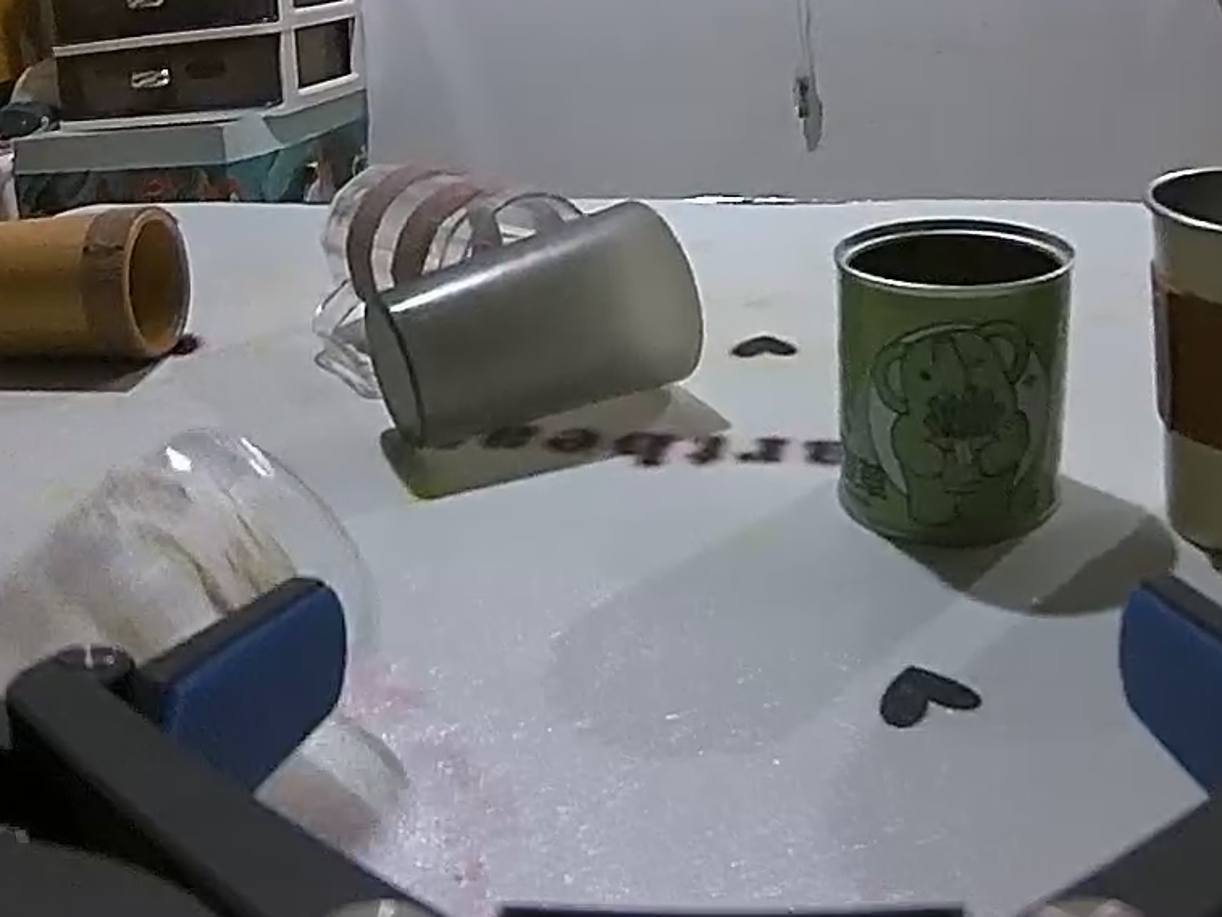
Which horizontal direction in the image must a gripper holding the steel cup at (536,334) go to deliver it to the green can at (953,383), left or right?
right
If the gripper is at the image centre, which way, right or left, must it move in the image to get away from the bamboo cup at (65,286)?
right
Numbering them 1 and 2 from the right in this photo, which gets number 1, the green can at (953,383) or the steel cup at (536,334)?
the green can
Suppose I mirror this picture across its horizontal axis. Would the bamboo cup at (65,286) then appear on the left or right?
left
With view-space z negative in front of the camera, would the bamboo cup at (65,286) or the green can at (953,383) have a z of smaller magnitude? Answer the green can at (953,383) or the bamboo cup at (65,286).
the green can
